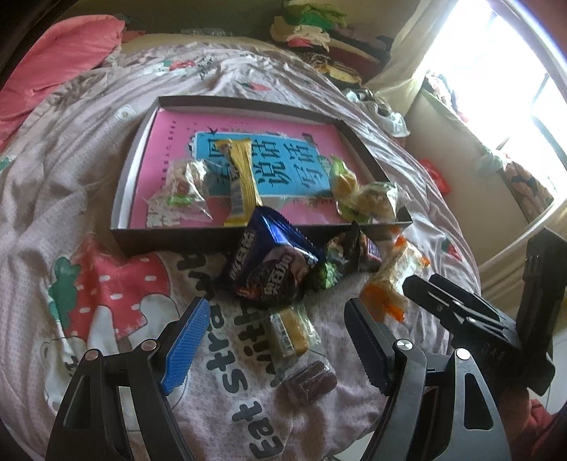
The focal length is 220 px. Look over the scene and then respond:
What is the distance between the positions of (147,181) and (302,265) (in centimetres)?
16.2

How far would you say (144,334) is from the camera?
0.380 feet

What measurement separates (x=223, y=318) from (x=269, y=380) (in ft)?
0.184

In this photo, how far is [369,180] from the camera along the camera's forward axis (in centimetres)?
28.7

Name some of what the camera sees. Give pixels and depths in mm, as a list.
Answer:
- small yellow wafer pack [289,331]: 139 mm

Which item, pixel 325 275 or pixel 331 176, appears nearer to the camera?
pixel 325 275

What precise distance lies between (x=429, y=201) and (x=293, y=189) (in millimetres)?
298

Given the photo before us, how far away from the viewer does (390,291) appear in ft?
0.595

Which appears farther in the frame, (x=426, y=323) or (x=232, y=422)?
(x=426, y=323)

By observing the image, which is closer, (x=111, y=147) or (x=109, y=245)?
(x=109, y=245)

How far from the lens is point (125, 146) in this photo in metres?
0.179

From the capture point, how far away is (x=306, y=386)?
124 mm

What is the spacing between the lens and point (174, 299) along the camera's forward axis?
137mm

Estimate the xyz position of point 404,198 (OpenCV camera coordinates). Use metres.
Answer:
(0.139, -0.050, 0.212)

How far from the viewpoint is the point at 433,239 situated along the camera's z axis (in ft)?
0.910

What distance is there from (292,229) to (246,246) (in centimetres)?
3.3

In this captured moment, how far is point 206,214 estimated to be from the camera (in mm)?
157

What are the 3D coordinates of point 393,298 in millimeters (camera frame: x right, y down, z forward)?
(106, 51, 180)
